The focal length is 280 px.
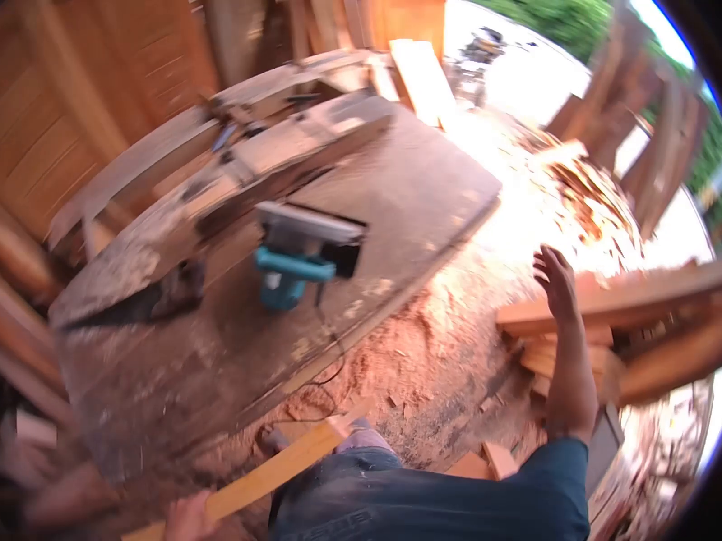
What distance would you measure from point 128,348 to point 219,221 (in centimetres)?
42.9

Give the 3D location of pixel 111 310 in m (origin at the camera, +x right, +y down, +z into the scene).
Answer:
(-0.717, 0.117, 0.556)

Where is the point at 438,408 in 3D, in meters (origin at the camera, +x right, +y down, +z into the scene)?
(0.432, 0.725, 1.305)

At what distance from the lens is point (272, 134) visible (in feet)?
2.732

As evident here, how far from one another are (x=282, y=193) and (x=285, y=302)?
1.092ft

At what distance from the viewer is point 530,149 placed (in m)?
2.318

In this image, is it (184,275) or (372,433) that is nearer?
(184,275)

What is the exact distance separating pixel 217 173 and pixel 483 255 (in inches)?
63.10

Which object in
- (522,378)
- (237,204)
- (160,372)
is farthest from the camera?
(522,378)

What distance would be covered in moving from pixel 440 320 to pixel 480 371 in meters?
0.398

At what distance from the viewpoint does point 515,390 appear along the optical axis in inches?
53.83

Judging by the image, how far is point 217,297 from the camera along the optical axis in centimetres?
58.0

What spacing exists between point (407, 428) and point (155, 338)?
1.241 m

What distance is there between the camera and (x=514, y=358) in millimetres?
1459

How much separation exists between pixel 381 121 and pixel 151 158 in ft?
3.090

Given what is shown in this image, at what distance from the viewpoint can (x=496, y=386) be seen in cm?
138.3

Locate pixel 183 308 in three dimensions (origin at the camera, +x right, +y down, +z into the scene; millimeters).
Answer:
(-419, 91, 559)

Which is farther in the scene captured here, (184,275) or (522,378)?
(522,378)

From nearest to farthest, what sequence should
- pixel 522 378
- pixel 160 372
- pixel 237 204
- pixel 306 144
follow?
pixel 160 372 < pixel 237 204 < pixel 306 144 < pixel 522 378

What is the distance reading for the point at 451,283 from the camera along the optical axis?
1.545 meters

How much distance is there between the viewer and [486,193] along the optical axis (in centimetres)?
78.2

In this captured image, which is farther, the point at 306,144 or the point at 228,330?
the point at 306,144

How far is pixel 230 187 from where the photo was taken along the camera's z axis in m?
0.721
